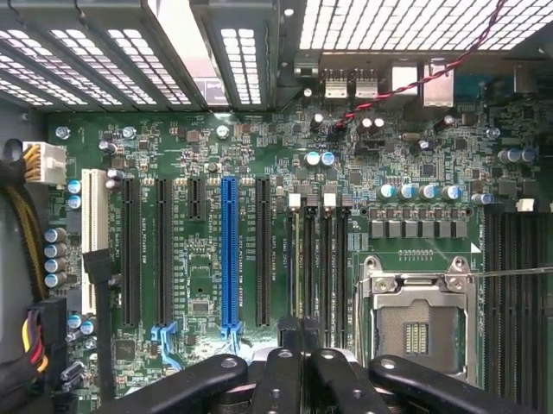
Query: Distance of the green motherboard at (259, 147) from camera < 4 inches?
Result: No.
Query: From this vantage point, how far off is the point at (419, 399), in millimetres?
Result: Approximately 86 millimetres.
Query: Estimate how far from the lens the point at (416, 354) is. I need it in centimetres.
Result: Approximately 21 centimetres.
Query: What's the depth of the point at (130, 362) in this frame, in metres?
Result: Approximately 0.21 metres.
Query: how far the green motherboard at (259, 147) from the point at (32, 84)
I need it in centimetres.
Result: Approximately 12 centimetres.
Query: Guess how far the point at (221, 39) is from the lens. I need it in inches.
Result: Approximately 5 inches.
